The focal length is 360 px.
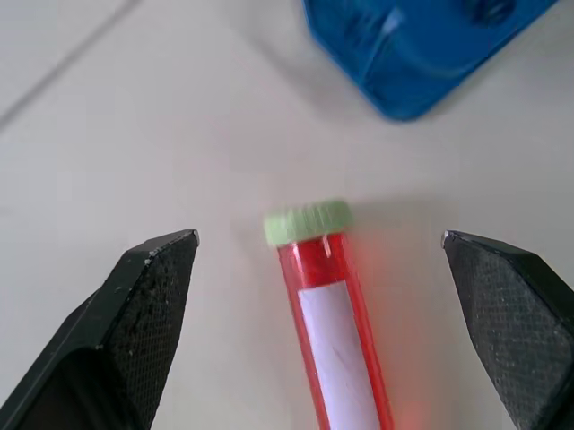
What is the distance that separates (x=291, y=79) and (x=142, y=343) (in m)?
0.132

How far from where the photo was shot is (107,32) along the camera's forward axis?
0.166 m

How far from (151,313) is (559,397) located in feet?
0.243

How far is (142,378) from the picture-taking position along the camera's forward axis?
6.5cm

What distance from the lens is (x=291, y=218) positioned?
0.131m

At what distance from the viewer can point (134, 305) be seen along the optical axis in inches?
2.50

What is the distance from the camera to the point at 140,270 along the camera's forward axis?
0.068 metres

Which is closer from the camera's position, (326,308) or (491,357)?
(491,357)

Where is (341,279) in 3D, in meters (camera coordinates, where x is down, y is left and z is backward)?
(0.023, -0.020, -0.133)

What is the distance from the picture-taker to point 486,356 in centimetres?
8.1

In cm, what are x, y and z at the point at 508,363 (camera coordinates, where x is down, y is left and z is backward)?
(3.0, -4.5, -7.3)

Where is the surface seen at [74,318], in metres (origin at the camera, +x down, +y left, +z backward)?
(0.018, 0.037, -0.061)

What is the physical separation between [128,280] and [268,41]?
136mm

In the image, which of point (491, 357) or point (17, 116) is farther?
point (17, 116)

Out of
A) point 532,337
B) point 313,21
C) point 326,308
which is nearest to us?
point 532,337

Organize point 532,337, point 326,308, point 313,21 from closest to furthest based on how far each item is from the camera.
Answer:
point 532,337 < point 326,308 < point 313,21

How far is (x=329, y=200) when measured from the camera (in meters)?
0.154

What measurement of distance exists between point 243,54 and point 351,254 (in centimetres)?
10.3

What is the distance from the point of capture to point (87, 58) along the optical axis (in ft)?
0.539

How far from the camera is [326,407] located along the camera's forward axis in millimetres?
128

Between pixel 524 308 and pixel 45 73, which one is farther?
pixel 45 73

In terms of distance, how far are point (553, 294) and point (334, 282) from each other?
0.248 ft

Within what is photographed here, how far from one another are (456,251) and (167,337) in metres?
0.074
